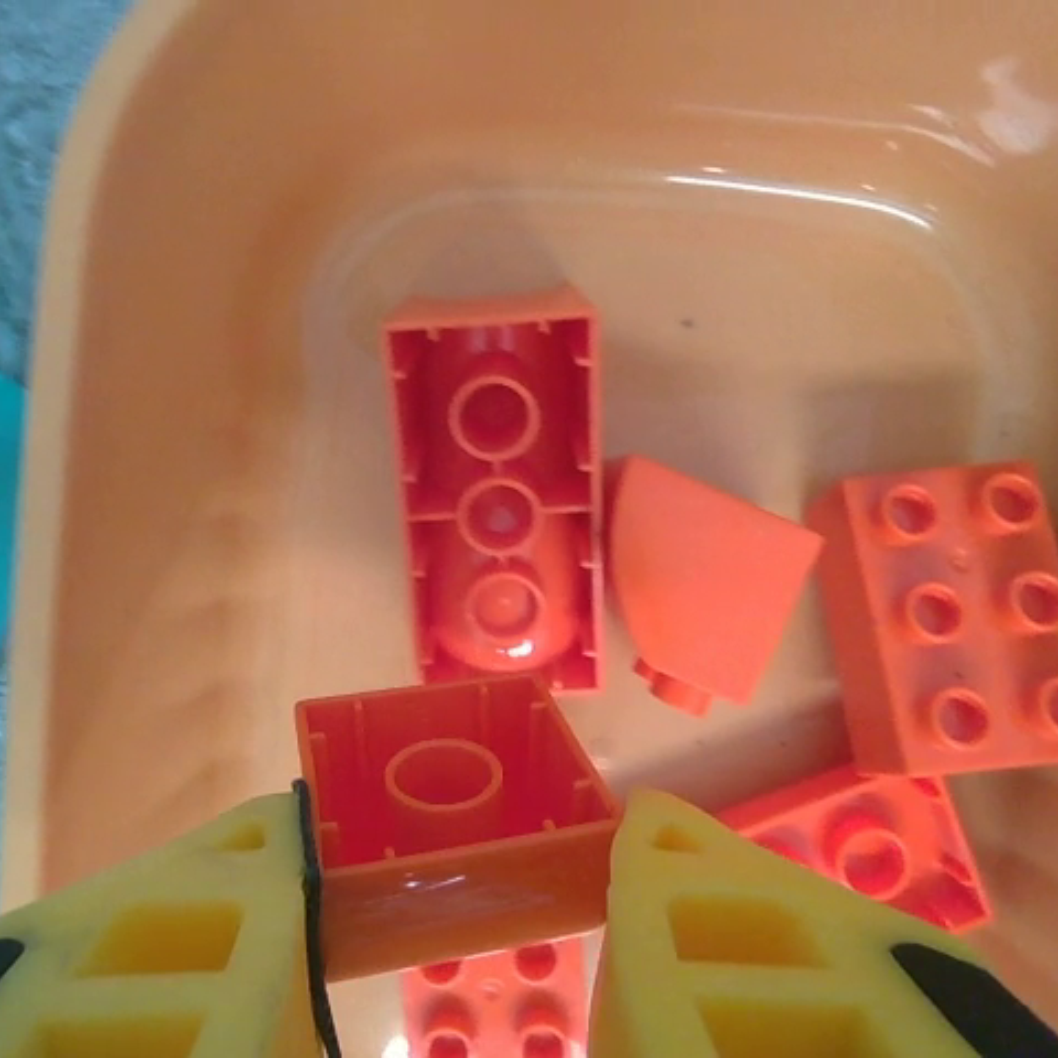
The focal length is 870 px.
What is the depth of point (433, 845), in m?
0.082
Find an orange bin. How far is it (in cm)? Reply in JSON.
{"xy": [838, 219], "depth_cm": 14.9}
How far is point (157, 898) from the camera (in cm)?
7.0
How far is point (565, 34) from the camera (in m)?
0.121
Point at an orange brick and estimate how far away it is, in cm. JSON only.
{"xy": [966, 671], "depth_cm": 13.3}
